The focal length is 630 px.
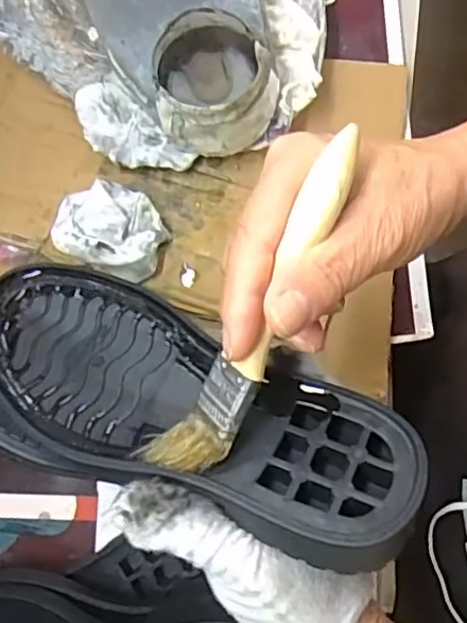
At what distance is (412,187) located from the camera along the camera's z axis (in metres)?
0.230

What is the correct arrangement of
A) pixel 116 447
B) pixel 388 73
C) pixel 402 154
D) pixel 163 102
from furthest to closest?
pixel 388 73 → pixel 163 102 → pixel 116 447 → pixel 402 154

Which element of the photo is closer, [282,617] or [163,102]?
[282,617]

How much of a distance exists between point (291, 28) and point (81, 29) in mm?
155

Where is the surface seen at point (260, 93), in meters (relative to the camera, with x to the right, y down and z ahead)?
(0.016, -0.130, 0.361)

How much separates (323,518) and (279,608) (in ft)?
0.158

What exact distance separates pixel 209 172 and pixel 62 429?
0.208 metres

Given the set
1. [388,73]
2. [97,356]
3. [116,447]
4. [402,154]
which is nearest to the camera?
[402,154]

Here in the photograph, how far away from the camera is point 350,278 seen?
217 mm

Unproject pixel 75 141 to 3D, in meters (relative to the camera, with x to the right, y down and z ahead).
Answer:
(-0.107, -0.117, 0.430)

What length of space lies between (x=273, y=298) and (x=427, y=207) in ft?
0.241

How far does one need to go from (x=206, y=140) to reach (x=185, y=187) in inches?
1.64

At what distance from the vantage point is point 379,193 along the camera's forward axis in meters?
0.226

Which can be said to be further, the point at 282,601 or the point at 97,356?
the point at 97,356

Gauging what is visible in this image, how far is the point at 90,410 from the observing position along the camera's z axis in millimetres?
280

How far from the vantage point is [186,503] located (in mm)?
238

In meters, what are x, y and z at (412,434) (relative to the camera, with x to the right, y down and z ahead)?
(0.068, 0.046, 0.241)

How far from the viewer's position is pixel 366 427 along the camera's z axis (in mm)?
249

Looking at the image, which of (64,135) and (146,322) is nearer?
(146,322)

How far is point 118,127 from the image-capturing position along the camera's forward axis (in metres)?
0.411

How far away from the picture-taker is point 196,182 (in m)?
0.417

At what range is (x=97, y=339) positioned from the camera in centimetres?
30.2

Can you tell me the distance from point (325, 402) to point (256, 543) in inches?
2.27
